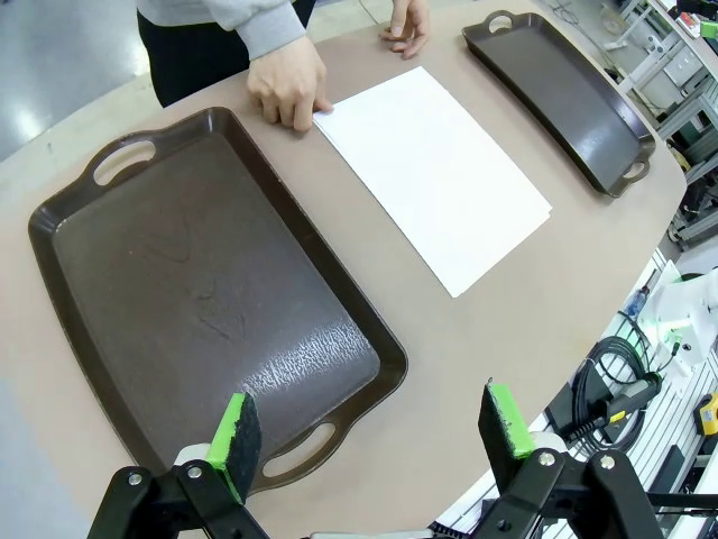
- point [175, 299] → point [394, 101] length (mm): 390
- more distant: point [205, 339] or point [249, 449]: point [205, 339]
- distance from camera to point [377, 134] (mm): 514
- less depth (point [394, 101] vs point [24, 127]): point [394, 101]
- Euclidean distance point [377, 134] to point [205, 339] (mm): 333
